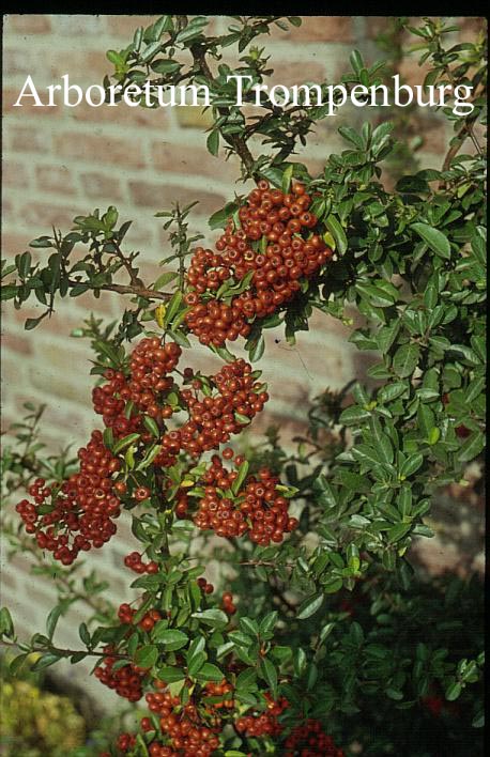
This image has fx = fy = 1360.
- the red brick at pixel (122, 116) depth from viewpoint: 217 centimeters
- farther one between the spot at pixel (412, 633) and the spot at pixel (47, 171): The spot at pixel (47, 171)
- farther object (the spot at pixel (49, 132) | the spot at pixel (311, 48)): The spot at pixel (49, 132)
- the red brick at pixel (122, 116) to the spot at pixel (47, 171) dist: 23 centimeters
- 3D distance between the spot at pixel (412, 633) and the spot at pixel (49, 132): 107 centimeters
